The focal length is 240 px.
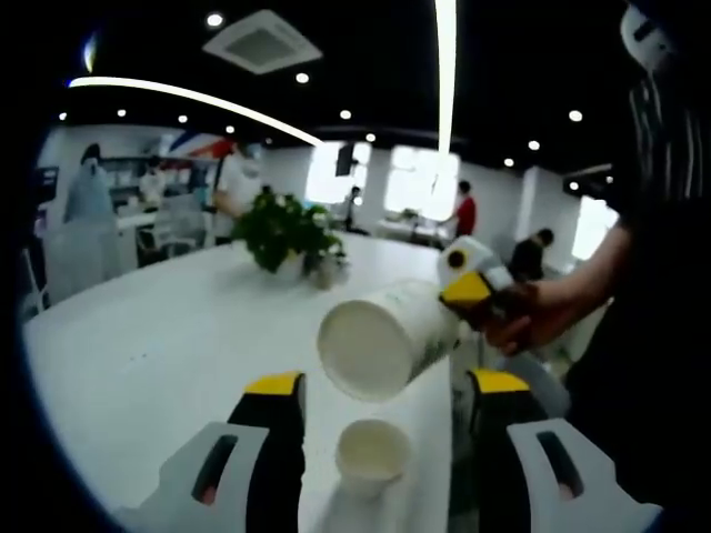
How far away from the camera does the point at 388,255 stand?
1453 millimetres

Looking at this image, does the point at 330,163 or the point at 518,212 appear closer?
the point at 518,212

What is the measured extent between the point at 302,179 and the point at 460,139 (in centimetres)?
367.5

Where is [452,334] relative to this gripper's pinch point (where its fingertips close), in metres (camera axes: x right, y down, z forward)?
(0.052, -0.009, 0.026)

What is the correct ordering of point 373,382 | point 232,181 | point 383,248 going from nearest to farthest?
1. point 373,382
2. point 232,181
3. point 383,248

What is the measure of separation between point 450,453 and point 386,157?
542.7 cm

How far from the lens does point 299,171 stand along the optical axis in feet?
16.780

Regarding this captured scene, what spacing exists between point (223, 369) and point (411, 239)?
2994 mm

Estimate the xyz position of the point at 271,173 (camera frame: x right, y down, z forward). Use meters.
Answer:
(-2.751, -2.537, 5.214)

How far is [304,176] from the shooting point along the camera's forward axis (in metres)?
5.119

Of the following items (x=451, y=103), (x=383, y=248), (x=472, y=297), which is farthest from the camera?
(x=451, y=103)

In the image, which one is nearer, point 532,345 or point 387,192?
point 532,345

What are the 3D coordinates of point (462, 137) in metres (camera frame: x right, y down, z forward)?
(1.674, -2.735, 3.986)

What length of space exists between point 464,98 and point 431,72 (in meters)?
0.709

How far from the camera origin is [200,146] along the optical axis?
11.412ft

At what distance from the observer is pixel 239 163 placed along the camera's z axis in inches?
46.85

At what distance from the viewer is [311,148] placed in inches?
195.58

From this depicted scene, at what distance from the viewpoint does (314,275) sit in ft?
2.671

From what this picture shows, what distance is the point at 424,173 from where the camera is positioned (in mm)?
4774

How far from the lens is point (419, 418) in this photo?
0.338 m

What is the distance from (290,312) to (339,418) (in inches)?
14.29

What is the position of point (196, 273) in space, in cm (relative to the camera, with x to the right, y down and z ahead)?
(-70.8, 0.2, 71.3)

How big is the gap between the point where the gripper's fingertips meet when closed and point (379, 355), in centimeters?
2.4

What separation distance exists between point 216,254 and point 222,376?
2.848 ft

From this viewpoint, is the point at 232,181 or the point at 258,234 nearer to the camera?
the point at 258,234

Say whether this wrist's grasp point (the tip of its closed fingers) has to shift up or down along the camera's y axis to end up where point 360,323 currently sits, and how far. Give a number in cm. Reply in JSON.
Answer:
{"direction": "up", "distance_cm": 2.7}

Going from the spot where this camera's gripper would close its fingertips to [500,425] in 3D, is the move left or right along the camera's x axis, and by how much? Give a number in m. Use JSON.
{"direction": "right", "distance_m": 0.043}
